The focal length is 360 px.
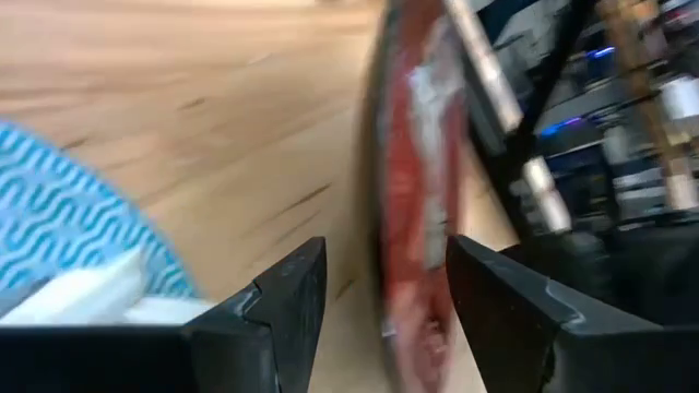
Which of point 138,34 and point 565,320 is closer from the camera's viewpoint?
point 565,320

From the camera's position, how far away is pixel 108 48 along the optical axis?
5.58 inches

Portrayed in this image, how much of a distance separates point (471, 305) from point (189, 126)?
0.443 feet

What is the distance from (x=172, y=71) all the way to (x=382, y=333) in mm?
173

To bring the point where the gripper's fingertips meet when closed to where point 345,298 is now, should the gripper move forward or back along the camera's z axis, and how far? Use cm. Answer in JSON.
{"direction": "forward", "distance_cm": 8.3}

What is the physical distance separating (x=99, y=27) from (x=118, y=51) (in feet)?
0.036

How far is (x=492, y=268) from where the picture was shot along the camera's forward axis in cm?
8.1

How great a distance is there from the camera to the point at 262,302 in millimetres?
65

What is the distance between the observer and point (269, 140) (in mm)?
185

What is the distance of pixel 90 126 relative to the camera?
0.426ft

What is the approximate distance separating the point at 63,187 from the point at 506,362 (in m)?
0.123

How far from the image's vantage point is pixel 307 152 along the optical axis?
20.1 cm

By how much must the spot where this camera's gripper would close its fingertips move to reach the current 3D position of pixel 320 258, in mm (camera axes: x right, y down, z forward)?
(-18, -2, -12)

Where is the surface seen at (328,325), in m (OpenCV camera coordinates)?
(-0.010, 0.066, 0.179)

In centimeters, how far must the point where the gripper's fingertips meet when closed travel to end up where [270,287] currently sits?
4.6

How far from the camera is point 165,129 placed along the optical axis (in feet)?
0.488

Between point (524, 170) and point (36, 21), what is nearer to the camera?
point (36, 21)

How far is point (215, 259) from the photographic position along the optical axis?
0.149 meters

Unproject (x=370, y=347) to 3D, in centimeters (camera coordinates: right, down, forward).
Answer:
(1.2, 8.3, 19.4)

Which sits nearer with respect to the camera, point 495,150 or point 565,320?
point 565,320

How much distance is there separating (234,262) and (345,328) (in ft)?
0.232

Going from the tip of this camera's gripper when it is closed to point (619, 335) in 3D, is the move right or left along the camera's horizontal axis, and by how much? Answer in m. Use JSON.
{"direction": "right", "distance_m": 0.026}

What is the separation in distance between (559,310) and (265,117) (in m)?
0.161

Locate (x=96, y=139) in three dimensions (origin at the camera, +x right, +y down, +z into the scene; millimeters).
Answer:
(-93, -21, 130)

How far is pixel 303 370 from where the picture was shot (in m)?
0.084

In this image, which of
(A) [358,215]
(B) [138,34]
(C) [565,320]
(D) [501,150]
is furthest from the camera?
(D) [501,150]

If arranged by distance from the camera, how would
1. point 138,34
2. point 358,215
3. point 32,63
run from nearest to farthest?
point 32,63 → point 138,34 → point 358,215
